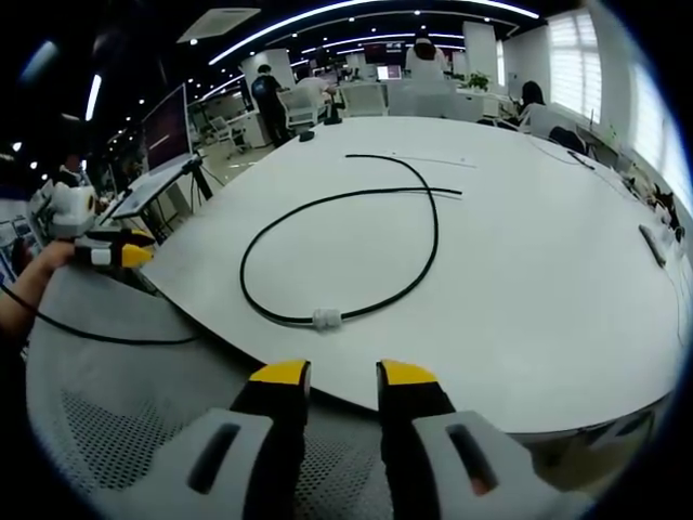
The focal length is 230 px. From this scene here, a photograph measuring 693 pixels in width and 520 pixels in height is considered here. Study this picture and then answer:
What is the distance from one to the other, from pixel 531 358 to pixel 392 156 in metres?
0.568

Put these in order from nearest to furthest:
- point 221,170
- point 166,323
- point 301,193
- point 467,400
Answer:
point 467,400 → point 166,323 → point 301,193 → point 221,170

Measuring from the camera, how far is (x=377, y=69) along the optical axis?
7.942 feet

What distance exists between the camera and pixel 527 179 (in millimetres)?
426

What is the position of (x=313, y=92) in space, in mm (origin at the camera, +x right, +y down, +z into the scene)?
(-416, -2127, 2268)

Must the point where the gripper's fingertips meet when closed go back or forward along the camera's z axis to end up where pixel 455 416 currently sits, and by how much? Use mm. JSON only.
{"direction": "back", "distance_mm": 70}

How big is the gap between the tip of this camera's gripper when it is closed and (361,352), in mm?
114

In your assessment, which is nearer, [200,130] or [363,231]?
[363,231]

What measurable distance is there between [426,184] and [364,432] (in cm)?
44.6

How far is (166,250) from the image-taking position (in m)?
0.463

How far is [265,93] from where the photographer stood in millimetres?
2676

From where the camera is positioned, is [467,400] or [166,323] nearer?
[467,400]

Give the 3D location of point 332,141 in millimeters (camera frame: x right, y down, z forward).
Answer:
(-51, -448, 762)

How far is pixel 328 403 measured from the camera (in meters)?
0.201

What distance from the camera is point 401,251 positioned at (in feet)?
1.068

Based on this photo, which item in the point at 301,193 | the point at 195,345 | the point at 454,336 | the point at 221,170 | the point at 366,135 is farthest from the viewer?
the point at 221,170

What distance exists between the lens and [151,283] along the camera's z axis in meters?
0.391

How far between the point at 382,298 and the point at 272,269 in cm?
17.8

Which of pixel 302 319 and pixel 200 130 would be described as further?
pixel 200 130

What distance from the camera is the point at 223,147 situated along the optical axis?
4.191 m

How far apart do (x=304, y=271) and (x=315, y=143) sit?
0.651 metres

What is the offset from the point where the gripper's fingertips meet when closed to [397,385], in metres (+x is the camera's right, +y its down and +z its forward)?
(0.017, -0.011, -0.042)

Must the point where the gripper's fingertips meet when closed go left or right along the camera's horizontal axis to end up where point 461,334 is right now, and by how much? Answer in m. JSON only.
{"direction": "right", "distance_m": 0.124}

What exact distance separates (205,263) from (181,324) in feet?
0.441

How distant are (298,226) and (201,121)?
6383 millimetres

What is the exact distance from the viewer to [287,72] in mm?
3293

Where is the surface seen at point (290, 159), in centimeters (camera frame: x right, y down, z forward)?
(-18.7, -34.4, 69.5)
